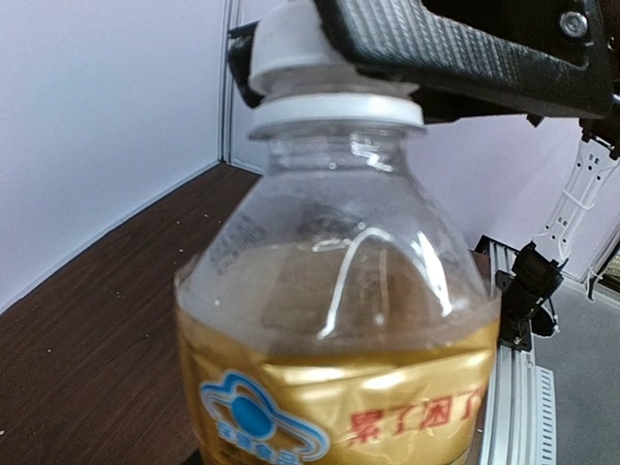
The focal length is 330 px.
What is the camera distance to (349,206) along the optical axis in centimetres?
6.1

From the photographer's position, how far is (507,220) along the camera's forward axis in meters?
0.665

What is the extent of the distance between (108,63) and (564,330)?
97.1cm

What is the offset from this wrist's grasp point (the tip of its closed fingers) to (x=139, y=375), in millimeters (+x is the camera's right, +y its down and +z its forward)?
(-225, 113, 249)

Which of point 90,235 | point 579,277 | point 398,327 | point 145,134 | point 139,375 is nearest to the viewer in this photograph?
point 398,327

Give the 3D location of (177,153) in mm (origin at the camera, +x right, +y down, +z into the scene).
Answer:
(-326, -206, 688)

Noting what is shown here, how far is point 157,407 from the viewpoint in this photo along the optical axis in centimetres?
31.5

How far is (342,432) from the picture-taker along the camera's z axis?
0.047m

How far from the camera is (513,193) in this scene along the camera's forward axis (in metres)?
0.627

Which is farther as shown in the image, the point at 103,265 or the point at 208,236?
the point at 208,236

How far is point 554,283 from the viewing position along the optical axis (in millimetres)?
418

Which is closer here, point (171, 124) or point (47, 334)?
point (47, 334)

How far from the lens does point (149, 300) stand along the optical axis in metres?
0.436

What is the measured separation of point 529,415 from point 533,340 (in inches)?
6.13

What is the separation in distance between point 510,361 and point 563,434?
151 mm

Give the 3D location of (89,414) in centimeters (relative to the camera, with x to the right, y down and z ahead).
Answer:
(-27.1, 20.3, 28.3)

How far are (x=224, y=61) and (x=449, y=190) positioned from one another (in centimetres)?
61.8

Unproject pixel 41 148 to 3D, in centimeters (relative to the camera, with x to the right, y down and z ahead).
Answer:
(-43.4, -14.7, 36.7)

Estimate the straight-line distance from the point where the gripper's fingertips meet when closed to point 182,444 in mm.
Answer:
298

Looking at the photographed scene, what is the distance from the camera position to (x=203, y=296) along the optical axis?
5.9cm

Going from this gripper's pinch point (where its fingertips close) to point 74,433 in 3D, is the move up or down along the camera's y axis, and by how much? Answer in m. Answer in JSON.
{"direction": "down", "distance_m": 0.167}

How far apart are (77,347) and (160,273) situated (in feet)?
0.593

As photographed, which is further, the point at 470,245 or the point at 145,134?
the point at 470,245

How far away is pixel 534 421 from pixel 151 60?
89.2 centimetres

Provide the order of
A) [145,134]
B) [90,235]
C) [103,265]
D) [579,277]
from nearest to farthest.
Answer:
[103,265] → [90,235] → [145,134] → [579,277]

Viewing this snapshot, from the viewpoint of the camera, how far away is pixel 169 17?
0.493 meters

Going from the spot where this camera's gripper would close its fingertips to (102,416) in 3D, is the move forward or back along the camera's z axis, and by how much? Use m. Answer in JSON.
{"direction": "forward", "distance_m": 0.194}
